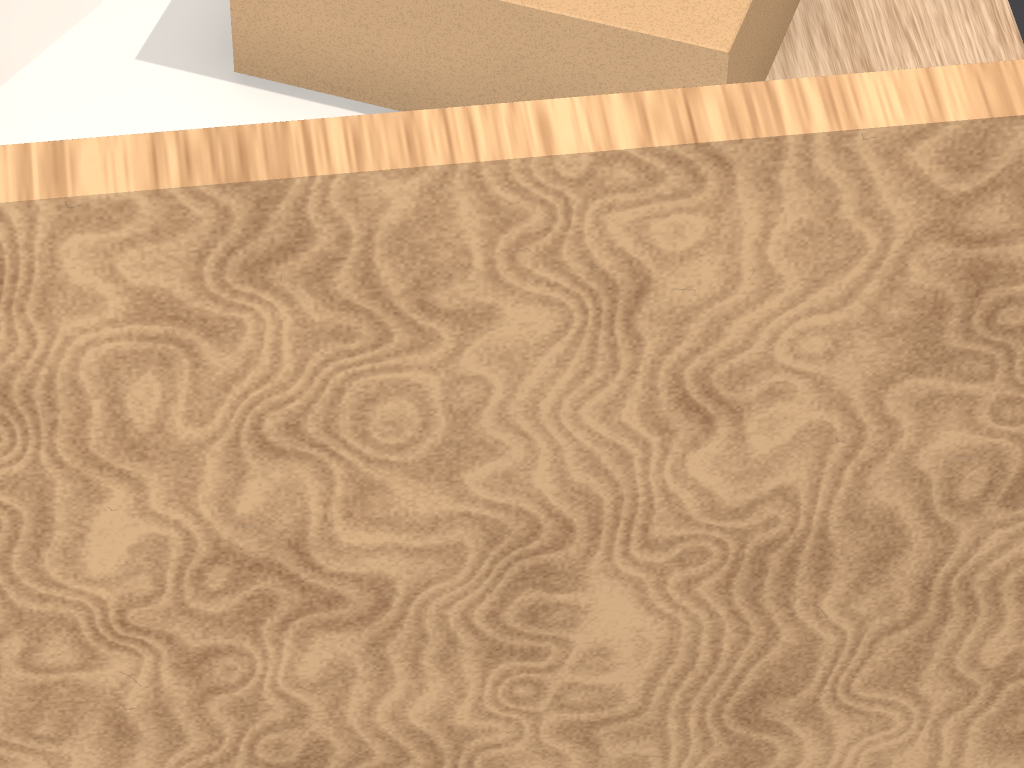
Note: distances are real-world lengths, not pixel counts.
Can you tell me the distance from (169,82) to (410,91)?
0.363 feet

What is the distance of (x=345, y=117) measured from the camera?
2.783 feet

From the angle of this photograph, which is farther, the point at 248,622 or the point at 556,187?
the point at 248,622

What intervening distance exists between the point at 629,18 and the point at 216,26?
0.707 feet

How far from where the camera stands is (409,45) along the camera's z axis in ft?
4.975

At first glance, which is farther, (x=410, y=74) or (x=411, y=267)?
(x=410, y=74)

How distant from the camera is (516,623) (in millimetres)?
966

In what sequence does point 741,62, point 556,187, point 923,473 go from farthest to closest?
1. point 741,62
2. point 923,473
3. point 556,187

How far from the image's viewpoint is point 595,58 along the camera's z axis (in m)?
1.486

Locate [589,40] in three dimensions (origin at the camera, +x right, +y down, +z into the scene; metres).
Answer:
(0.033, -0.145, 1.480)

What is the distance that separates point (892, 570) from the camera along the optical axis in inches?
38.26

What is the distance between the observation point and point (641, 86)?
1489mm

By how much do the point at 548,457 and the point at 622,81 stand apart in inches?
23.30

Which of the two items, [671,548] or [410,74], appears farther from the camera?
[410,74]

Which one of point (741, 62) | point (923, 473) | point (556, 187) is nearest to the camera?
point (556, 187)

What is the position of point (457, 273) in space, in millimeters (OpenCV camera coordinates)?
(-13, -27, 864)

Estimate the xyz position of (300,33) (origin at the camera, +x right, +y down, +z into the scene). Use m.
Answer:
(-0.093, -0.153, 1.533)

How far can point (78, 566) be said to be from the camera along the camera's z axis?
92.4 cm

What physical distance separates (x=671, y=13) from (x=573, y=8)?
41 millimetres

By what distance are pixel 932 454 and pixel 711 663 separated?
9.8 cm

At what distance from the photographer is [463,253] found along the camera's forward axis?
2.820 feet

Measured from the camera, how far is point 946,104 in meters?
0.854

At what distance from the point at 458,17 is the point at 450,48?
0.74 inches
